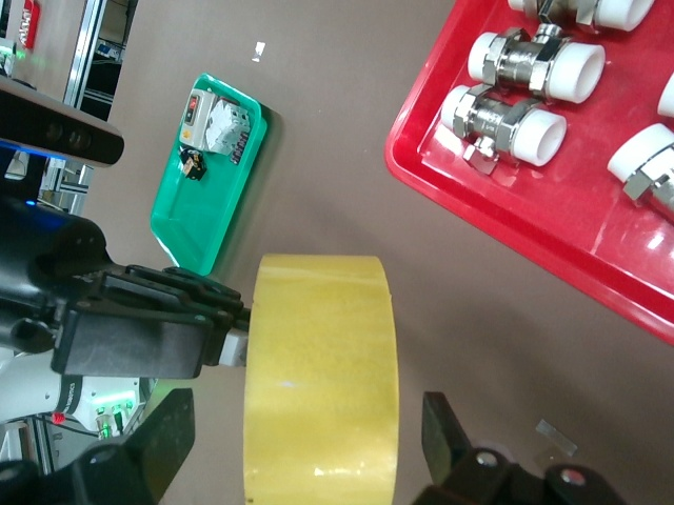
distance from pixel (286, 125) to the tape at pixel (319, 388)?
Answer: 543 millimeters or so.
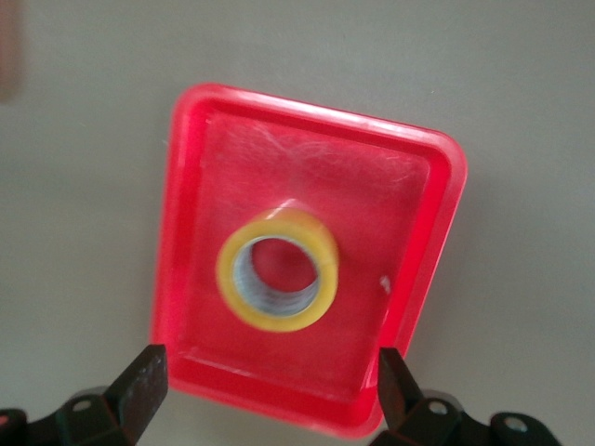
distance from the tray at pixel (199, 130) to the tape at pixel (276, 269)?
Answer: 161 millimeters or so.
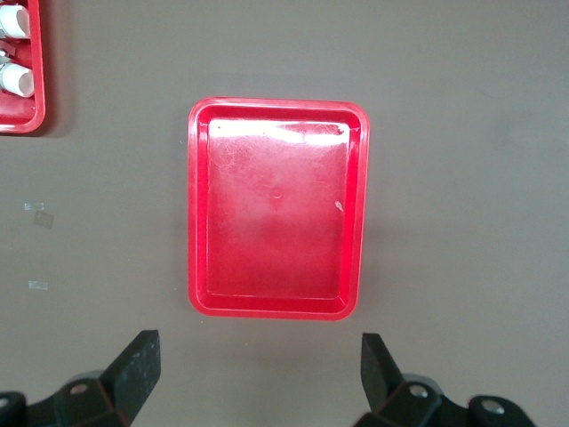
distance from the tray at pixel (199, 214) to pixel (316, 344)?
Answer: 290 millimeters or so.
